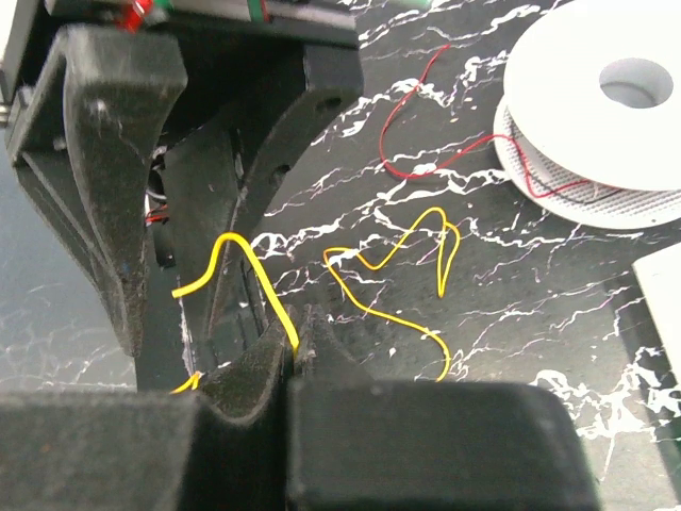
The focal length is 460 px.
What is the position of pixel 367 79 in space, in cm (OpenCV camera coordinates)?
(2.9, -19.2, 50.5)

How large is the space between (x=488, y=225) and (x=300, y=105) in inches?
12.84

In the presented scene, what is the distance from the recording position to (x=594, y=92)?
376 millimetres

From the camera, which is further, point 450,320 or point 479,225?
point 479,225

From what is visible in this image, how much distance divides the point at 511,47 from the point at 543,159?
0.143 metres

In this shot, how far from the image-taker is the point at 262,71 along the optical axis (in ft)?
0.415

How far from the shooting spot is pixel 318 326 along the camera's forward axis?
0.122 meters

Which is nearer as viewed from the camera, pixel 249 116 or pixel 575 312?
pixel 249 116

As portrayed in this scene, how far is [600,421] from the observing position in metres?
0.342

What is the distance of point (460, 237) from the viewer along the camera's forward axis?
0.415 meters

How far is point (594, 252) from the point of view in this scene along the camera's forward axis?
39.2 cm

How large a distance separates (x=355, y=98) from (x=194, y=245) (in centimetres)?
8.3

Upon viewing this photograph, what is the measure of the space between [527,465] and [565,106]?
404 millimetres

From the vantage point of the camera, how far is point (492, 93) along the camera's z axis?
0.471m

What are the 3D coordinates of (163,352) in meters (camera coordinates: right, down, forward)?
(-0.163, 0.090, 0.417)

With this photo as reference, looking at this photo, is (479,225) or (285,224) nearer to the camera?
(479,225)

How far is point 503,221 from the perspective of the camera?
415mm

